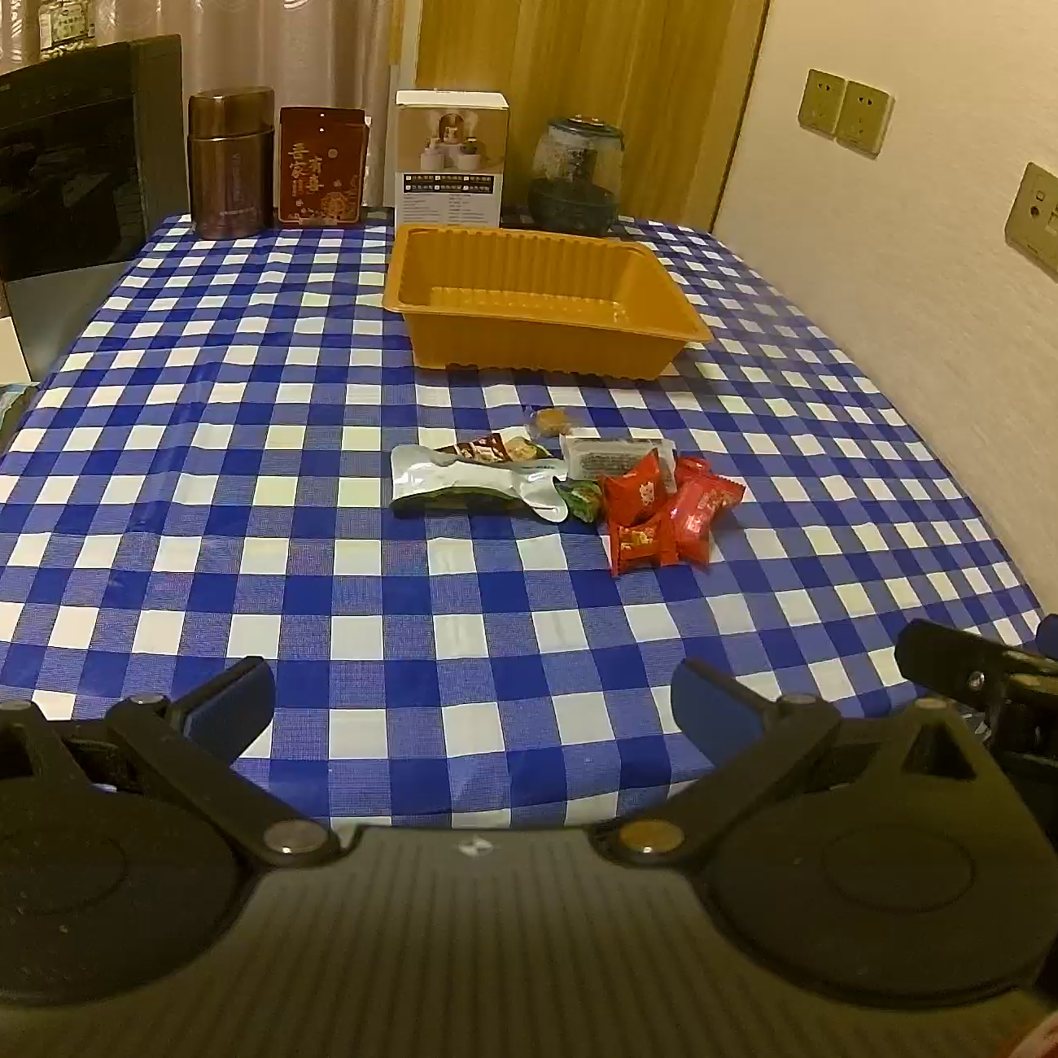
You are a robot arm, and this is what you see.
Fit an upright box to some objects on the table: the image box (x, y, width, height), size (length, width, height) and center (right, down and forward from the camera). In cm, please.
1. red candy wrapper: [608, 506, 71, 70], [4.5, 2.7, 1.9], [7.1, 0.9, 37.6] cm
2. green wrapped candy: [556, 480, 47, 44], [2.9, 2.6, 1.8], [3.4, -1.4, 39.1] cm
3. silver snack packet: [391, 444, 178, 79], [11.1, 4.2, 1.6], [-3.3, -2.8, 39.0] cm

